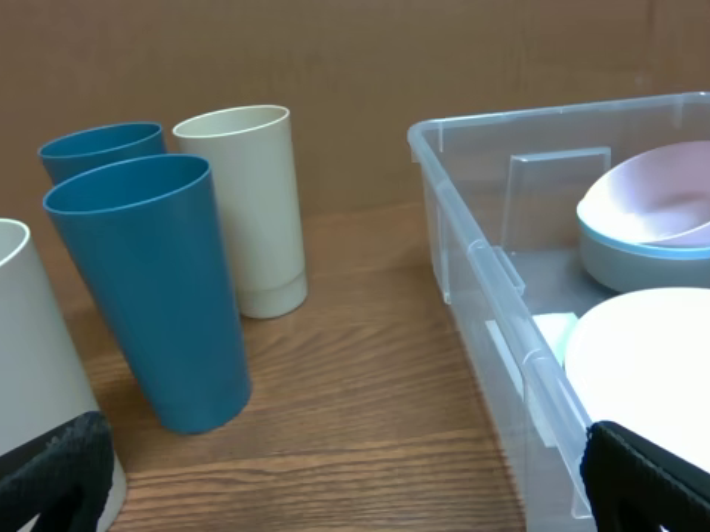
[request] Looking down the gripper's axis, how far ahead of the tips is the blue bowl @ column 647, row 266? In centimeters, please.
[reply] Projected onto the approach axis, the distance from the fingertips to the blue bowl @ column 647, row 266 comes to 24.6 cm.
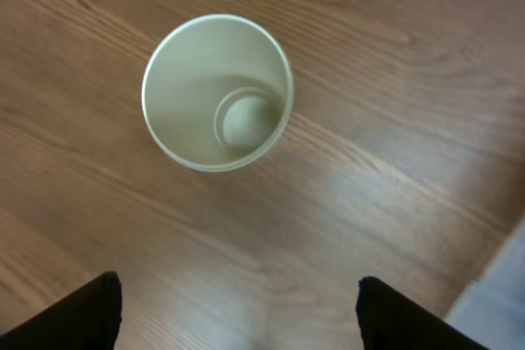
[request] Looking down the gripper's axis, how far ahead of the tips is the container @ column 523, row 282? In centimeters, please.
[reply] Projected onto the approach axis, the distance from the fingertips to the container @ column 523, row 282 comes to 15.6 cm.
